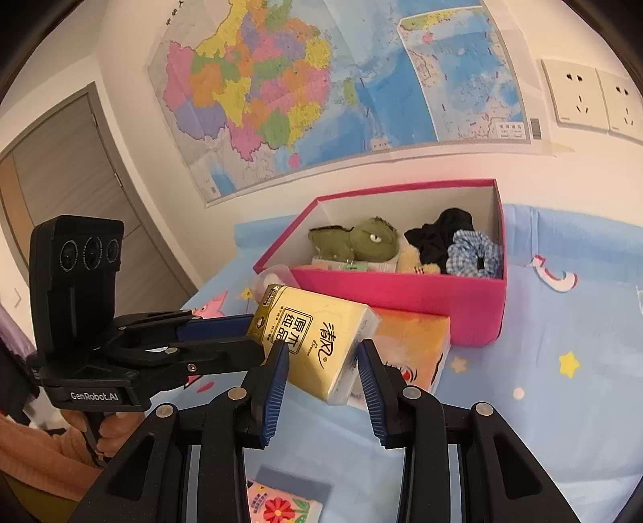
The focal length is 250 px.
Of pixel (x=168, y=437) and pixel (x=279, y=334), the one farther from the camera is pixel (x=279, y=334).
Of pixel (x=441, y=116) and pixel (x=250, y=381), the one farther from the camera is pixel (x=441, y=116).
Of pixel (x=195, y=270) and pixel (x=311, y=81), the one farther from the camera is pixel (x=195, y=270).
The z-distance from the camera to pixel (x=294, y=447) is 207 millimeters.
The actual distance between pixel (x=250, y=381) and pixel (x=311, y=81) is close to 414 millimeters.
